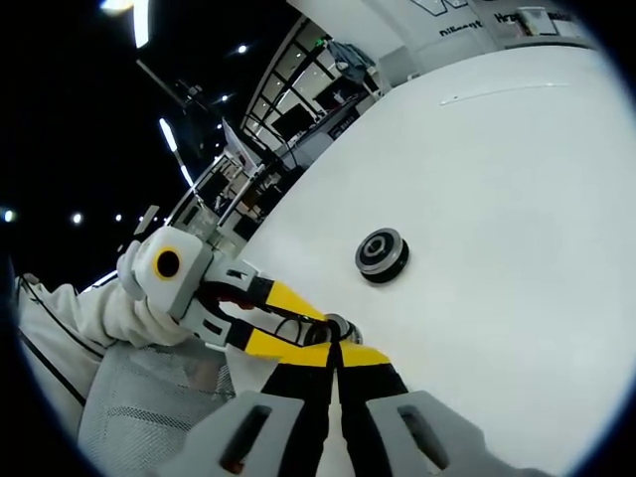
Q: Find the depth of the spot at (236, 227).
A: About 12.2 feet
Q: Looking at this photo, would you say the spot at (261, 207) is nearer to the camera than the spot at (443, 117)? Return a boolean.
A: False
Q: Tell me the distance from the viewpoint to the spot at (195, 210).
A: About 15.1 feet
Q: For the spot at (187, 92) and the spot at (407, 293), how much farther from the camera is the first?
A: About 1.3 feet
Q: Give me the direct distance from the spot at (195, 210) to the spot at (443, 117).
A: About 18.8 feet
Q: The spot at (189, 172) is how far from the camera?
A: About 13.3 feet
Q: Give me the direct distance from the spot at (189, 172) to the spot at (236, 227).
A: About 7.1 feet
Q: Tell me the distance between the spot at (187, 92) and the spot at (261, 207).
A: About 10.8 feet
